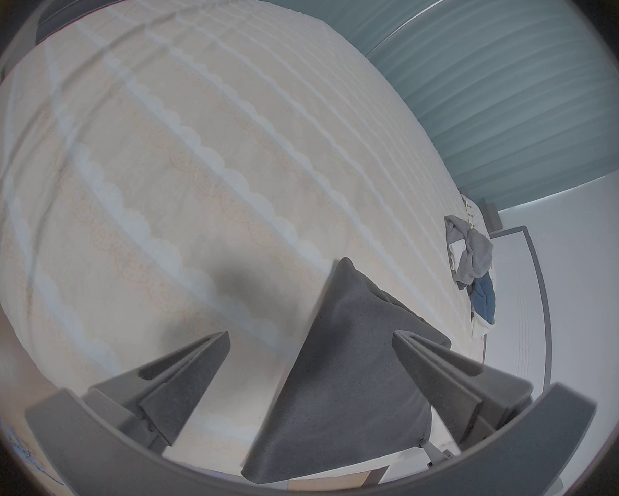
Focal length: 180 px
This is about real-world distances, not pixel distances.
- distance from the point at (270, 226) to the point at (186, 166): 8.3 cm
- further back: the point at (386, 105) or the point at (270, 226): The point at (386, 105)
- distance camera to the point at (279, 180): 15.7 cm
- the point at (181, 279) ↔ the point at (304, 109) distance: 24.6 cm
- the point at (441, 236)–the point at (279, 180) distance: 46.8 cm
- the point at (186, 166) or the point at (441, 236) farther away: The point at (441, 236)
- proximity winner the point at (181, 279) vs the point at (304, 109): The point at (181, 279)
